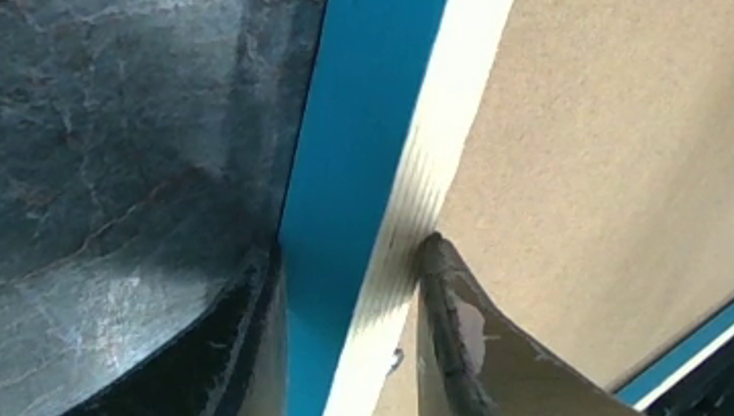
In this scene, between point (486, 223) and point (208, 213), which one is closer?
point (208, 213)

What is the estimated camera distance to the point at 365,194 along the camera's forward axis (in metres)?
0.130

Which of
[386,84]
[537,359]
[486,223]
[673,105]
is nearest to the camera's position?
[537,359]

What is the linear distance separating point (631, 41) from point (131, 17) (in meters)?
0.120

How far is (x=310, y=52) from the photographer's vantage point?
0.126m

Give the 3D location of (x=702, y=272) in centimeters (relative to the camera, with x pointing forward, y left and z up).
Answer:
(36.5, -13.8, -2.6)

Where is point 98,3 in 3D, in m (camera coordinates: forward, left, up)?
(0.097, 0.030, 0.023)

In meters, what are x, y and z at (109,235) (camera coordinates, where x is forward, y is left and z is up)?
(0.121, 0.035, -0.004)

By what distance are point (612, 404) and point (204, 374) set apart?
0.128ft

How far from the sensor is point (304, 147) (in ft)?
0.437

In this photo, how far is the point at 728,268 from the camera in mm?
403

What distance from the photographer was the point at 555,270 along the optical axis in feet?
0.773

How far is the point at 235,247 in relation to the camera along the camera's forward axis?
14.3 centimetres

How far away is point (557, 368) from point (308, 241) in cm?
5.7

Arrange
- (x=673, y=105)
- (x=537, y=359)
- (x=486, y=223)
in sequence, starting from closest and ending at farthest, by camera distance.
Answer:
(x=537, y=359), (x=486, y=223), (x=673, y=105)

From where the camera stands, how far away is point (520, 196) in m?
0.192

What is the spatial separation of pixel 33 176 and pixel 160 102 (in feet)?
0.059

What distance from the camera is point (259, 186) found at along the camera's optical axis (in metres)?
0.137

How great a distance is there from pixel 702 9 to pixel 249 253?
0.125 metres

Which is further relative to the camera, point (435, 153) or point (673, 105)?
point (673, 105)

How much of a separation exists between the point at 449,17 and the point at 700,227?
0.238m

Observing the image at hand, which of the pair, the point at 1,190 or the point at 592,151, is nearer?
the point at 1,190

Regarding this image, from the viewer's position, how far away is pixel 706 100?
9.49 inches
